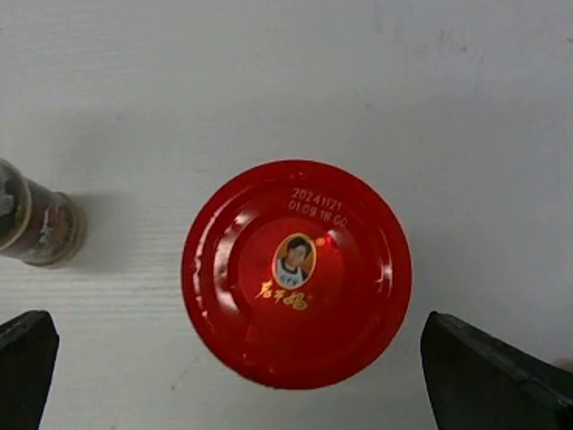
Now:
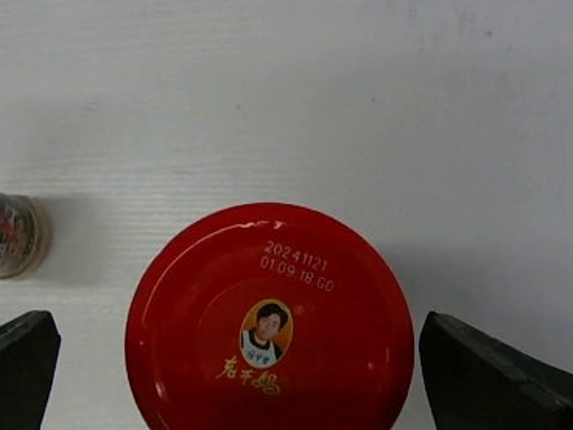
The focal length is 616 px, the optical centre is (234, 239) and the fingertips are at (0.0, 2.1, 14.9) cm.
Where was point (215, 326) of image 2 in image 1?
[254, 257]
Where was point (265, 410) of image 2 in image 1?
[295, 322]
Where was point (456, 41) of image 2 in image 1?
[436, 55]
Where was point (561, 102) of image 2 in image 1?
[526, 105]
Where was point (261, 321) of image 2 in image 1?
[291, 251]
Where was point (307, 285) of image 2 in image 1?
[326, 222]
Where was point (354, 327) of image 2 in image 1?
[364, 255]
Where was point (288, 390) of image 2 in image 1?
[314, 305]
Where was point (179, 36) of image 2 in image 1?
[199, 55]
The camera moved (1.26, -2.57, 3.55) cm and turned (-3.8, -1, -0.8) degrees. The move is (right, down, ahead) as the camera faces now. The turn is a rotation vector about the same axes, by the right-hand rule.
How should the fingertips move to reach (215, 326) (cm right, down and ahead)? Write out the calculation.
Same point in image 1: (254, 257)
Lens distortion: small
With the camera's turn undone = (254, 257) rotated by (3.8, 1, 0.8) degrees = (265, 216)
Shift in y = 216 - 326 = -110 px
Pixels from centre = 216 - 239 = -23 px
Depth = (focal length * move down - pixels from centre * move ahead) / shift = (616 * (-2.57) - (-23) * 3.55) / (-110) = (-1583.12 - (-81.65)) / (-110) = -1501.47 / (-110) = 13.6 cm
Right of the camera = (x - centre x) * depth / focal length = (215 - 234) * 13.6 / 616 = -0.4 cm
Down from the camera = (y - centre y) * depth / focal length = (326 - 239) * 13.6 / 616 = 1.9 cm
From the fingertips = (right, down, depth) - fingertips = (-0.4, 1.9, 13.6) - (0.0, 2.1, 14.9) = (-0.4, -0.2, -1.3) cm
Between the fingers? maybe
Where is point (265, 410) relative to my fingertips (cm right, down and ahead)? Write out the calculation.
Same point in image 1: (295, 322)
Lens distortion: small
With the camera's turn undone = (295, 322) rotated by (3.8, 1, 0.8) degrees = (305, 282)
Shift in y = 282 - 410 = -128 px
Pixels from centre = 282 - 239 = 43 px
Depth = (focal length * move down - pixels from centre * move ahead) / shift = (616 * (-2.57) - 43 * 3.55) / (-128) = (-1583.12 - 152.65) / (-128) = -1735.77 / (-128) = 13.6 cm
Right of the camera = (x - centre x) * depth / focal length = (265 - 234) * 13.6 / 616 = 0.7 cm
Down from the camera = (y - centre y) * depth / focal length = (410 - 239) * 13.6 / 616 = 3.8 cm
From the fingertips = (right, down, depth) - fingertips = (0.7, 3.8, 13.6) - (0.0, 2.1, 14.9) = (0.7, 1.7, -1.3) cm
Between the fingers? yes
